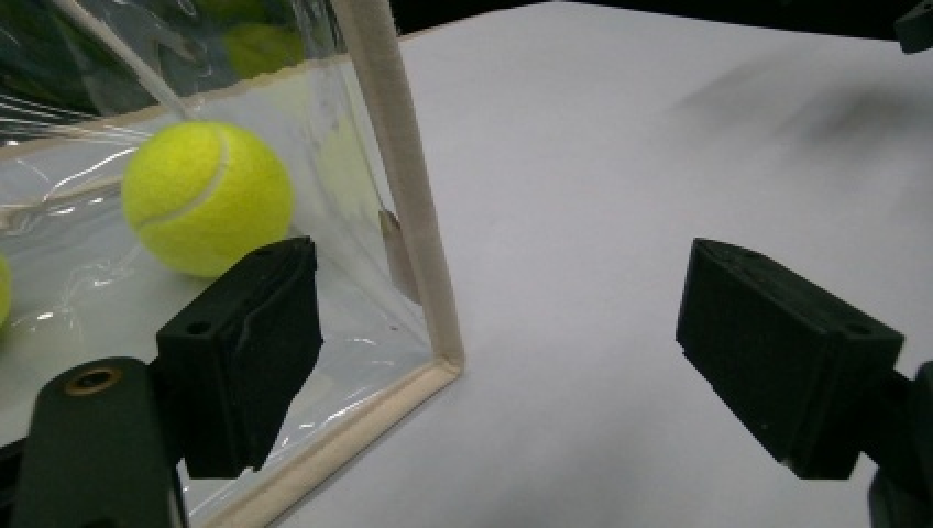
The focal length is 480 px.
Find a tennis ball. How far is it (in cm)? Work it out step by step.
Pixel: (207, 194)
Edge pixels: (137, 234), (273, 153)
Size in pixels = √((273 − 137)² + (234 − 153)²) = 158 px
Actual size ≈ 6.1 cm
Distance = focal length × actual size ÷ size in pixels = 480 × 6.1 ÷ 158 = 18.5 cm
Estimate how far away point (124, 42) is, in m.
0.25
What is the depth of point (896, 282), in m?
0.20
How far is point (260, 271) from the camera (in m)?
0.08
